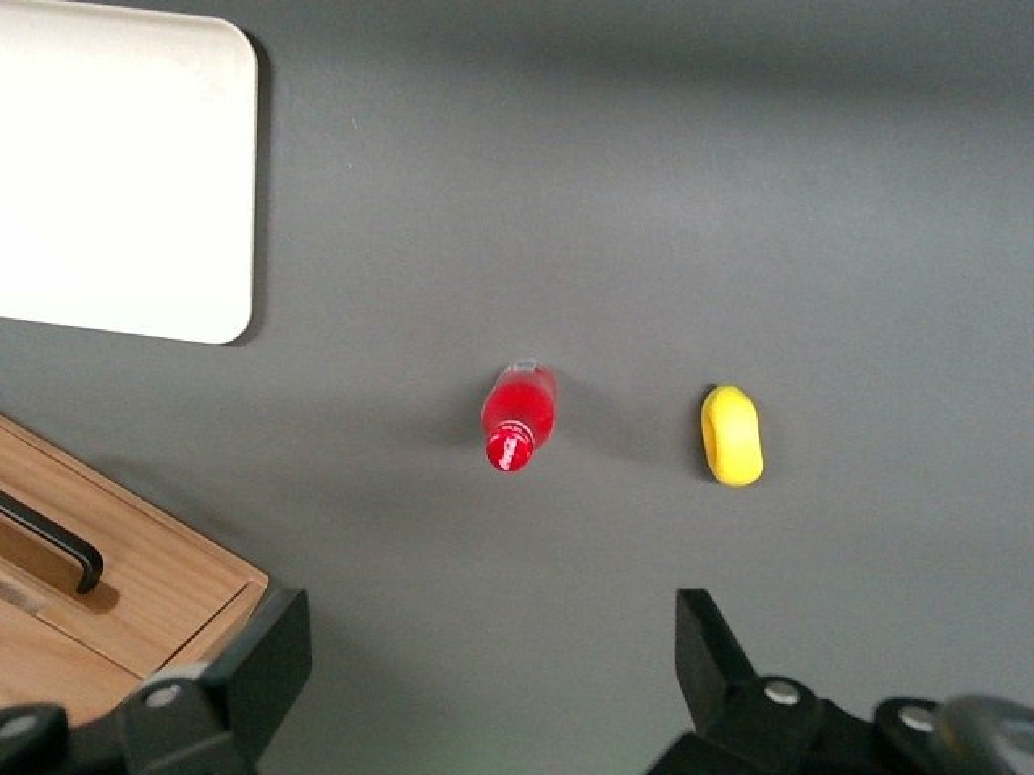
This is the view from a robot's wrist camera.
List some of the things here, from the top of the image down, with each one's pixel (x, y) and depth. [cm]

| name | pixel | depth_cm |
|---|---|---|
| white tray | [128, 136] | 52.3 |
| red bottle | [517, 417] | 39.7 |
| yellow object | [729, 417] | 50.6 |
| wooden drawer cabinet | [165, 594] | 51.2 |

